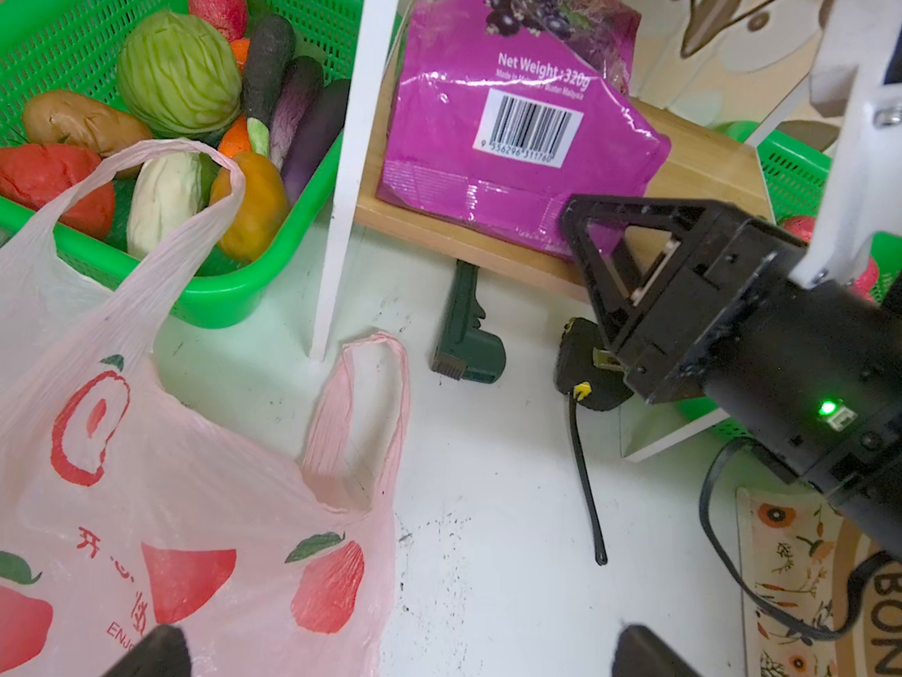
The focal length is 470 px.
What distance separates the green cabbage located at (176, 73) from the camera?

37.2cm

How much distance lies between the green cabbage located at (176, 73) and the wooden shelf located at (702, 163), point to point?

40.8cm

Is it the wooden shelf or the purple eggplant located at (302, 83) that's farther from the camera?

the purple eggplant

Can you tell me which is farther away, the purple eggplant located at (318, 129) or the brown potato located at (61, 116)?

the purple eggplant

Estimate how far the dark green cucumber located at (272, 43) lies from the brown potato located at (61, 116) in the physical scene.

19.7cm

